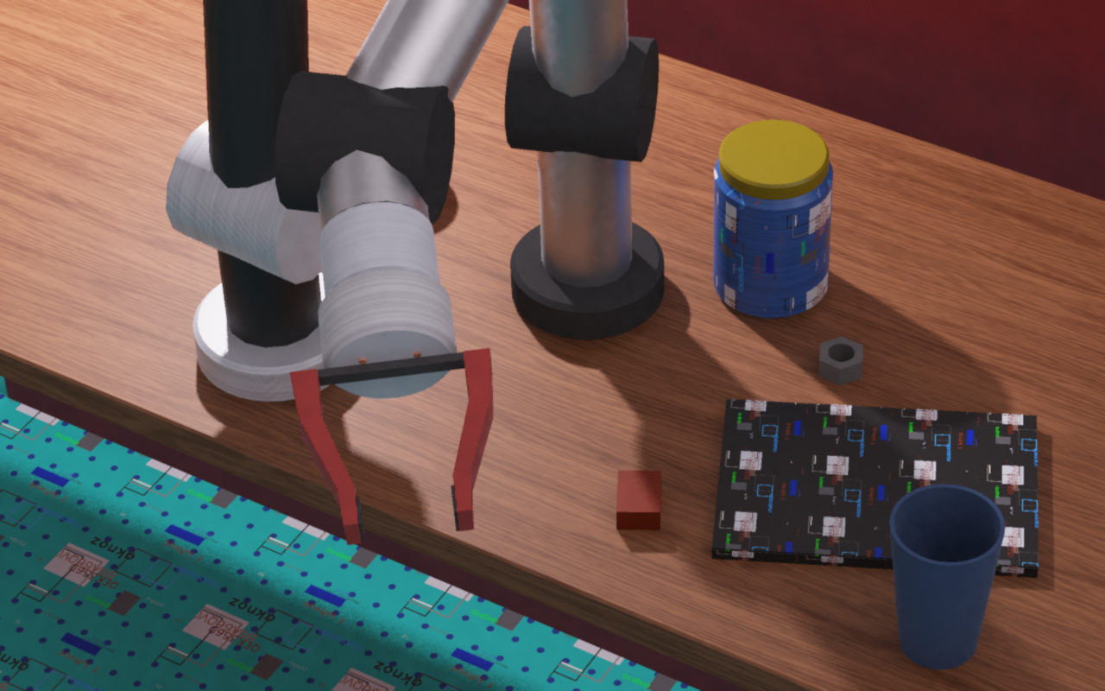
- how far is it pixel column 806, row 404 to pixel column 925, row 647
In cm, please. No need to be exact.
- 26 cm.
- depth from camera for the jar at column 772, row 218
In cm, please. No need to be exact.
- 232 cm.
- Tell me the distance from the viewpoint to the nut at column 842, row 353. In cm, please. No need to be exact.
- 235 cm.
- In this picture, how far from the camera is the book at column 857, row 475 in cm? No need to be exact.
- 225 cm.
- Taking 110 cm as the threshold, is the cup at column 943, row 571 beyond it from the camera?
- Yes.
